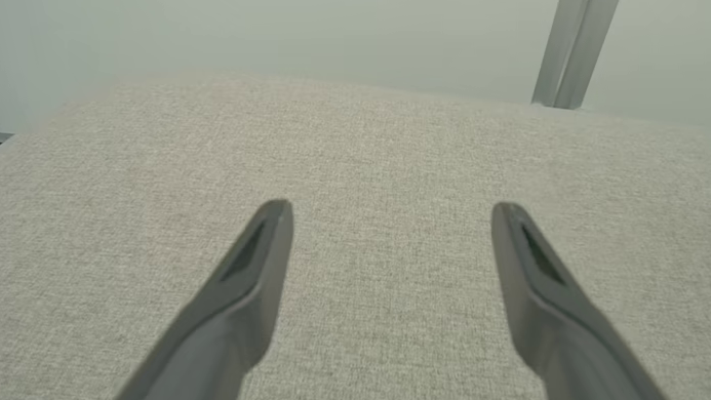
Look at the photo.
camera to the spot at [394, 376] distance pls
7.9 in
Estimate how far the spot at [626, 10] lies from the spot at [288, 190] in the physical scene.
23.0 in
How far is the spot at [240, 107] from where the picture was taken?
15.2 in
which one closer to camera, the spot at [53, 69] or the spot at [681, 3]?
The spot at [681, 3]
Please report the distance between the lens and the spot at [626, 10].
25.2 in
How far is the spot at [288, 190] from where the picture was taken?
11.6 in
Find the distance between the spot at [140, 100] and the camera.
15.6 in
